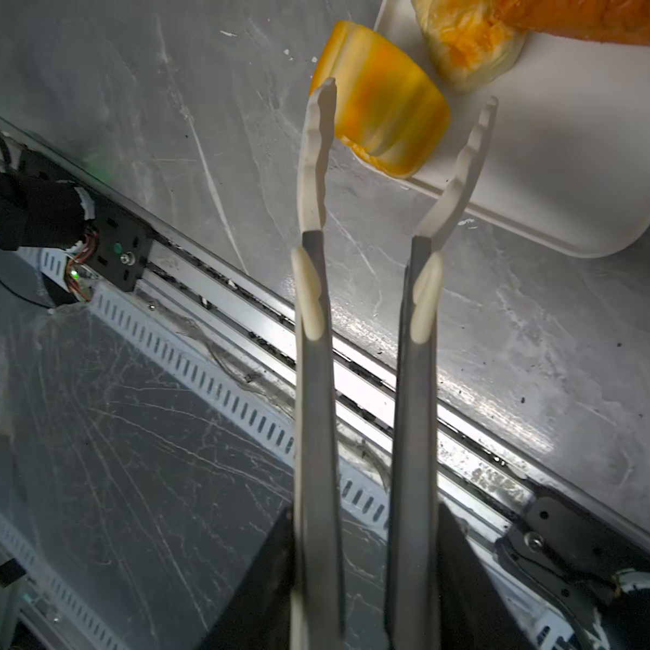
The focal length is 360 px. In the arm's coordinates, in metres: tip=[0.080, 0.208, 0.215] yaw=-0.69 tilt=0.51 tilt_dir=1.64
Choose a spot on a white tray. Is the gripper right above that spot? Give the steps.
White tray: at (605, 111)
Where the gripper would land: (359, 522)
Error right in the picture ≈ 0.091 m
Error up in the picture ≈ 0.157 m
Picture right, in the arm's axes = (cos(yaw), sin(yaw)) = (cos(-0.69), sin(-0.69)) = (0.771, -0.637)
Picture up, in the arm's axes = (-sin(yaw), cos(yaw)) = (0.637, 0.771)
Move = error right * picture right + error up * picture up = 0.091 * (0.771, -0.637) + 0.157 * (0.637, 0.771) = (0.170, 0.063) m
Goal = tip + move = (0.080, 0.208) + (0.170, 0.063) = (0.250, 0.271) m
Distance to move = sqrt(0.170^2 + 0.063^2) = 0.181 m
Lined up (within 0.02 m)? 0.181 >= 0.02, so no
